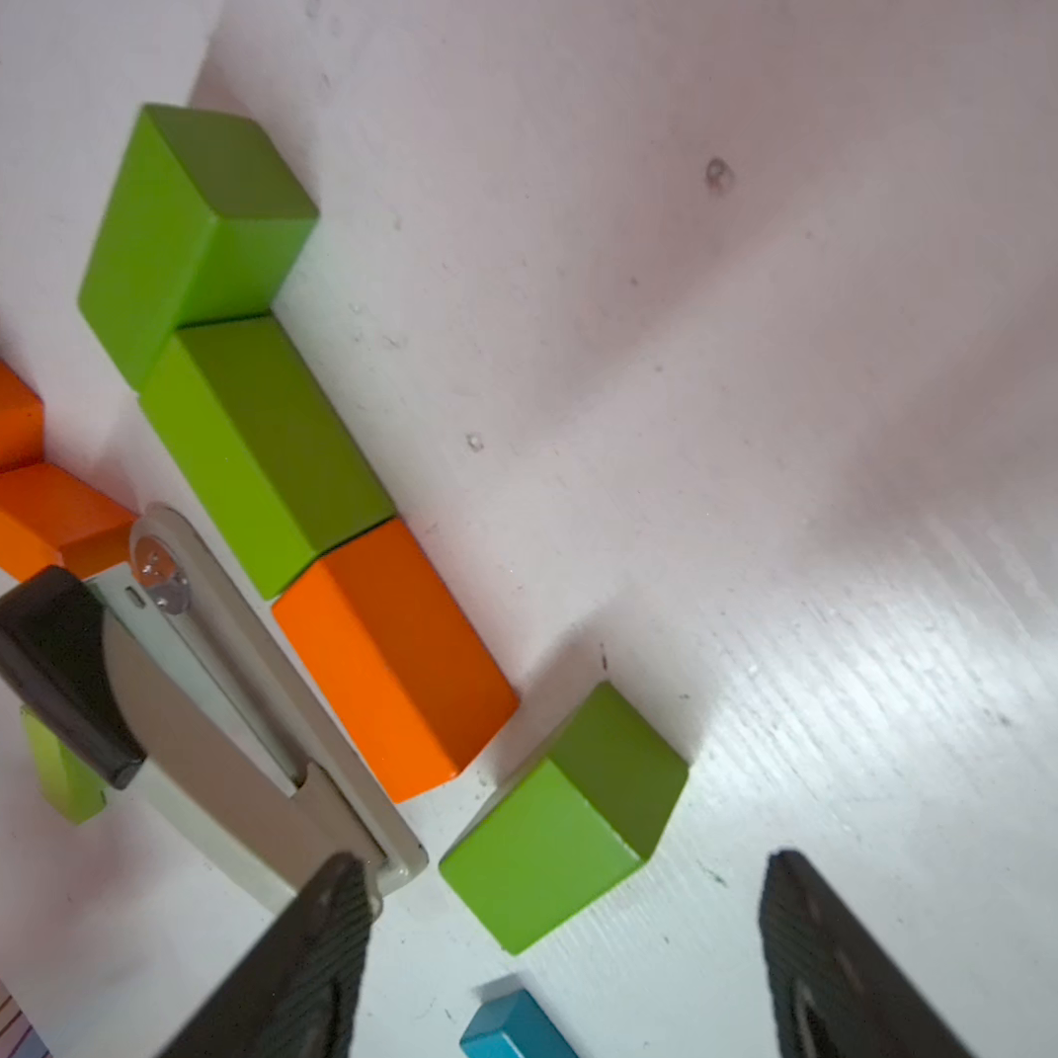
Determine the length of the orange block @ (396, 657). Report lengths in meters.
Approximately 0.059 m
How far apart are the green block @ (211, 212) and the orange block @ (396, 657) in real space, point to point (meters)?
Approximately 0.100 m
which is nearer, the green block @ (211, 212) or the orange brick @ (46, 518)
The green block
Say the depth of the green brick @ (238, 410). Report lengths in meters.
Approximately 0.161 m
